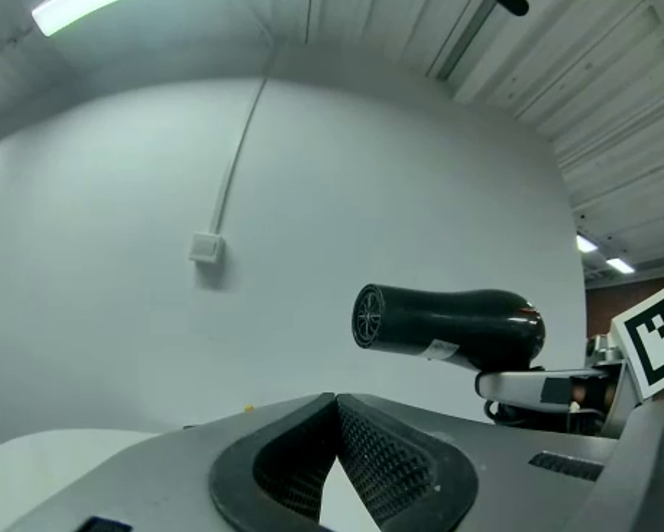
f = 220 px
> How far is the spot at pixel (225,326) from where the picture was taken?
60.4 cm.
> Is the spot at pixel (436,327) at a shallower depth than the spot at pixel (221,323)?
Yes.
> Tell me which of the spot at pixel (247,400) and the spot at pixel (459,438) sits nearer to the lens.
The spot at pixel (459,438).
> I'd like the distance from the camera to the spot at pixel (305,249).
69.2 cm.
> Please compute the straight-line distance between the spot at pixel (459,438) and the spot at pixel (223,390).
69.8 cm.
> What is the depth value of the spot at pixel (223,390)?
55.7 cm.
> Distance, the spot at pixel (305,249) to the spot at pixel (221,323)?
34.7 cm.
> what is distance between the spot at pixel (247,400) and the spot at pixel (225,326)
23.5 cm.
